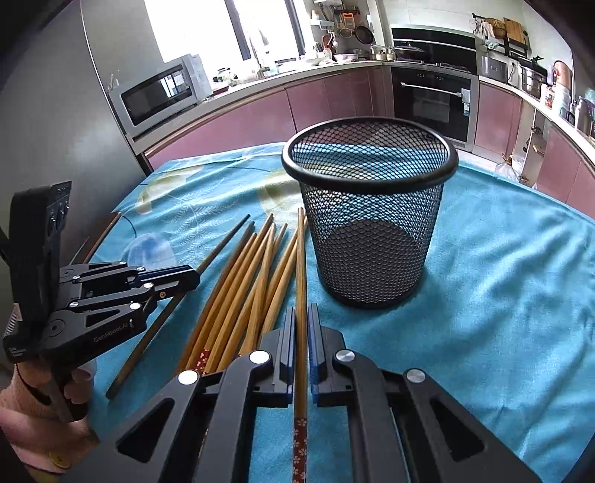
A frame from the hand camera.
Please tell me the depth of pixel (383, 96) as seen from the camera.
approximately 67 in
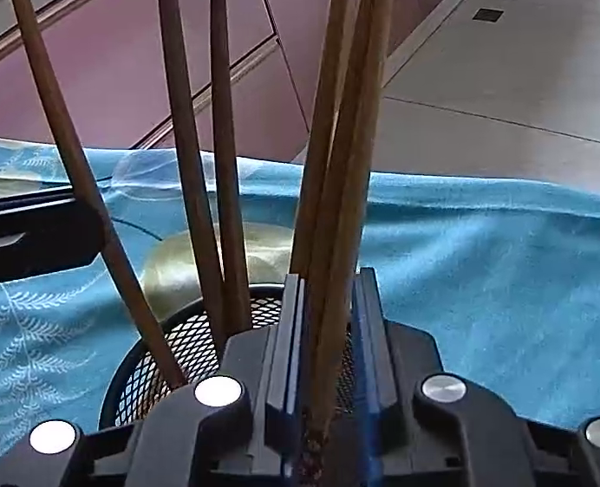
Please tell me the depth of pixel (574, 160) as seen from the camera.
approximately 50 in
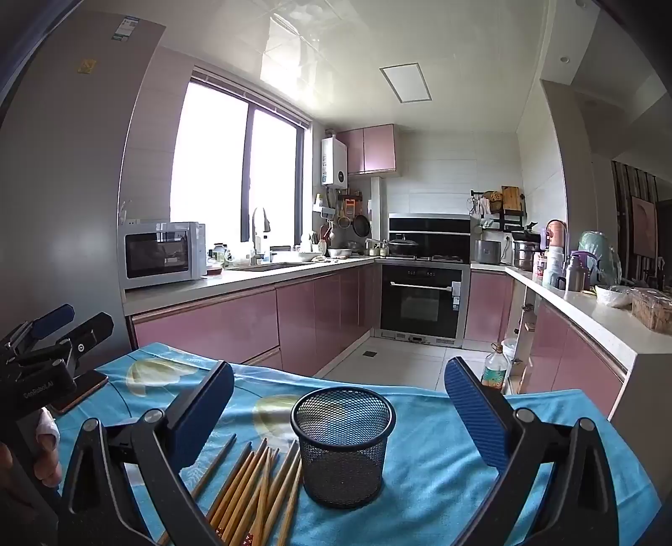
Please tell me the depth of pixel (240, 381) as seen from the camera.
approximately 16 in
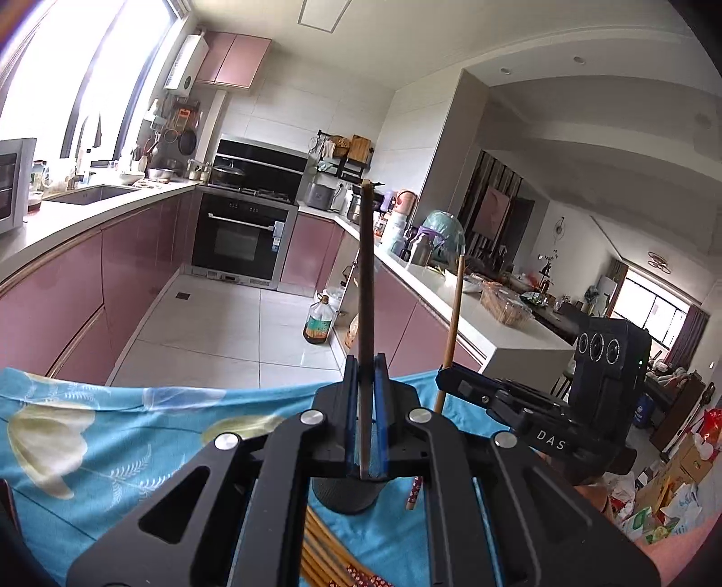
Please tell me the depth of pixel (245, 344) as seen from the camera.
approximately 64 in
